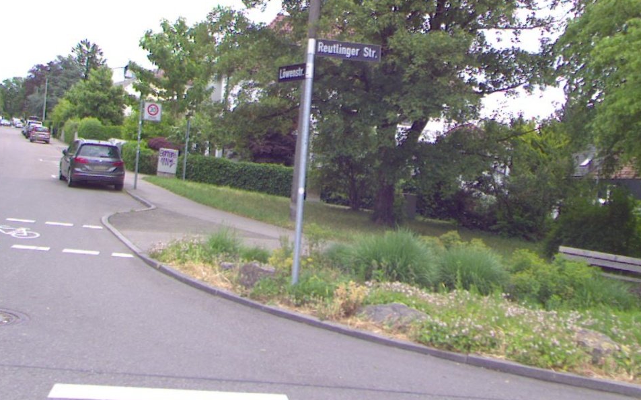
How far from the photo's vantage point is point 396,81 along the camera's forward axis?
61.5 feet

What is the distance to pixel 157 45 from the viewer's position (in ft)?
141

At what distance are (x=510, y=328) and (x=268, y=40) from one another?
18363 mm

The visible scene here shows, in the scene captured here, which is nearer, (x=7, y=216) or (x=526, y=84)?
(x=7, y=216)

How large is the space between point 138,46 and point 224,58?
23.5 meters

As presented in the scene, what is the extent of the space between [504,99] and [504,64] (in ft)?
6.79

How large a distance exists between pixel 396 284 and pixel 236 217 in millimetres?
9724

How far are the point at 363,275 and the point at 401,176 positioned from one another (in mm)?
10683

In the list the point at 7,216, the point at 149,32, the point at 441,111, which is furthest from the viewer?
the point at 149,32

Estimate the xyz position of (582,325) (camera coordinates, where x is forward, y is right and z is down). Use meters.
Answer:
(7.55, 2.98, 1.37)

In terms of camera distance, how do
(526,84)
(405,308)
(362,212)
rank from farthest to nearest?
(362,212), (526,84), (405,308)

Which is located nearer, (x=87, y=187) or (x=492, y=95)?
(x=492, y=95)

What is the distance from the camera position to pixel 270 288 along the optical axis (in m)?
7.82

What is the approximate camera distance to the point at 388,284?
7.51m

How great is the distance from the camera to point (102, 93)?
245 feet

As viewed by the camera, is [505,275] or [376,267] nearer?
[376,267]

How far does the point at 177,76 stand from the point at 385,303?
37.0 metres

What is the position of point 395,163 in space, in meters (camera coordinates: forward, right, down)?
(20.90, 2.36, -1.10)

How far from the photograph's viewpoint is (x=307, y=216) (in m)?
21.7

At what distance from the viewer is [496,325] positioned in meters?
6.70

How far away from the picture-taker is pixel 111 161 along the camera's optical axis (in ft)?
71.8

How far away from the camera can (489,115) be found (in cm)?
2310

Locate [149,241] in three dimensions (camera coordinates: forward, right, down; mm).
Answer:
(11816, -3020, 707)
